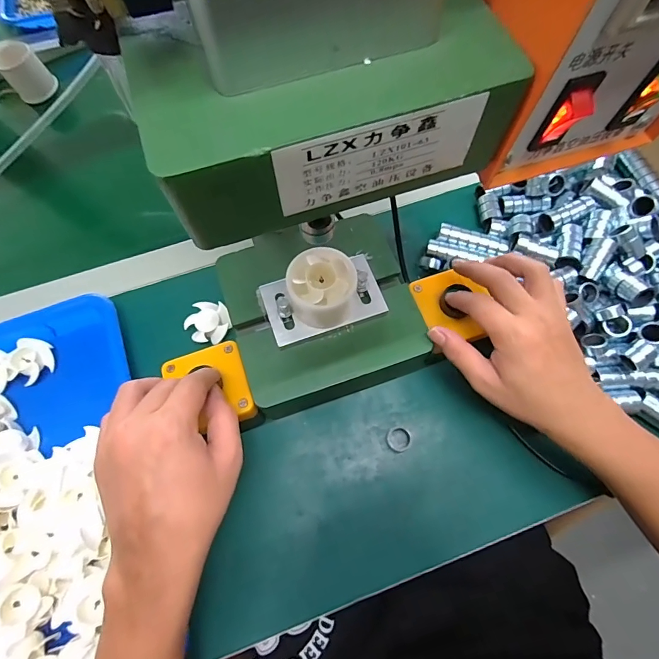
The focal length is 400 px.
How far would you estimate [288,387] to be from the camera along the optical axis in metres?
0.341

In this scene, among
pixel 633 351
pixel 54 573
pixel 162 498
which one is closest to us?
pixel 162 498

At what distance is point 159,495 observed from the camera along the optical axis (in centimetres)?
23.5

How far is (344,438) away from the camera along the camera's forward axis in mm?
375

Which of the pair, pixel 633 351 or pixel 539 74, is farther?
pixel 633 351

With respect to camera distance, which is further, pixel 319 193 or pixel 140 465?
pixel 140 465

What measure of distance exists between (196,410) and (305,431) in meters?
0.136

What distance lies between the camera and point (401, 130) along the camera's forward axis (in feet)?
0.409

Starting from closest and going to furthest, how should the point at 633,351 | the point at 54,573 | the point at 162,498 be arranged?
the point at 162,498
the point at 54,573
the point at 633,351

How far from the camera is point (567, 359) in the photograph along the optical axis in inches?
11.72

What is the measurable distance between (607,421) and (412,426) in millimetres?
153

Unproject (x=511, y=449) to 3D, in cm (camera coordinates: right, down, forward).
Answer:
(16.4, 10.8, 36.3)

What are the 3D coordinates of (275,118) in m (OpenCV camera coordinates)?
(-0.016, -0.063, 0.119)

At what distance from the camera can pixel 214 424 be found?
0.935 feet

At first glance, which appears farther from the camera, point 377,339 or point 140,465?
point 377,339

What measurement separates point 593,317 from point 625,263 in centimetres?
6.1

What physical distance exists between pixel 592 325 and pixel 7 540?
1.726 feet

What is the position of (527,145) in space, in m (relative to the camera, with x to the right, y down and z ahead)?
(0.079, -0.074, 0.160)

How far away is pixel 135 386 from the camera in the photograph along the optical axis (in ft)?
0.929

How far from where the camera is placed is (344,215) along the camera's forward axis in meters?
0.410

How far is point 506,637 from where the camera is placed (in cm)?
44.4

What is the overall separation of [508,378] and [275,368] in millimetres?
185

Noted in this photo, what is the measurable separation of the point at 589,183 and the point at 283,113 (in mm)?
428
